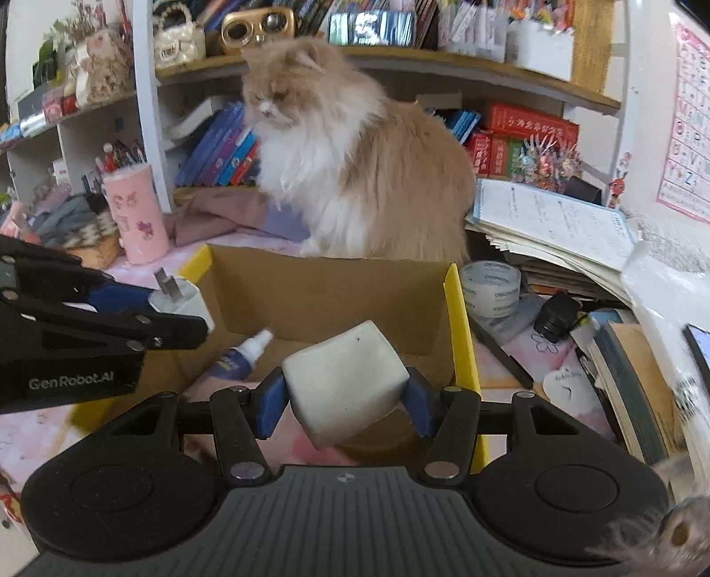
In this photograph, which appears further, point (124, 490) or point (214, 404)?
point (214, 404)

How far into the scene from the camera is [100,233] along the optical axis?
0.504 meters

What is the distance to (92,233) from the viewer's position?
504 mm

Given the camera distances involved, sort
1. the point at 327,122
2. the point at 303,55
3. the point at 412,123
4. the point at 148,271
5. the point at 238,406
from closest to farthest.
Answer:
the point at 238,406 → the point at 303,55 → the point at 327,122 → the point at 412,123 → the point at 148,271

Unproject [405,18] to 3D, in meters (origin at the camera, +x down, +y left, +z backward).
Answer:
(-0.456, -0.103, -0.398)

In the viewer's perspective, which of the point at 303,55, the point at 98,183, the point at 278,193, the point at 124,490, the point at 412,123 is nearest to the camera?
the point at 124,490

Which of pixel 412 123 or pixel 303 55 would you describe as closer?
pixel 303 55

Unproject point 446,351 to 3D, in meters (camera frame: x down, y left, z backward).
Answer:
(0.045, -0.083, -0.255)

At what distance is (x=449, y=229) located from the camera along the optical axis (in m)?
0.381

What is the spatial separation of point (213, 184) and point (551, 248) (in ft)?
2.201

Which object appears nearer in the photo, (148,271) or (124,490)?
(124,490)

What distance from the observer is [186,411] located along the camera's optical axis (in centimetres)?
8.2

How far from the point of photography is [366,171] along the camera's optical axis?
36.6 cm

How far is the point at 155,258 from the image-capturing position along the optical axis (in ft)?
1.649

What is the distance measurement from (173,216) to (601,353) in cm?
70.1

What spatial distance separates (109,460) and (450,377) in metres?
0.219

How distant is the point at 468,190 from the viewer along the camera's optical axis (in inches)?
15.65

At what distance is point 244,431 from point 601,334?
36.2cm

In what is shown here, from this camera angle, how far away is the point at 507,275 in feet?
1.273

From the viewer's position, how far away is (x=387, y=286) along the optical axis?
298 millimetres

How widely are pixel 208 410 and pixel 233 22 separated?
0.637m

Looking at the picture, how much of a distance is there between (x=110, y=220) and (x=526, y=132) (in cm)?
86.6

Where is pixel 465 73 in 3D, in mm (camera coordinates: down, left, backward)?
(-415, -230, -487)
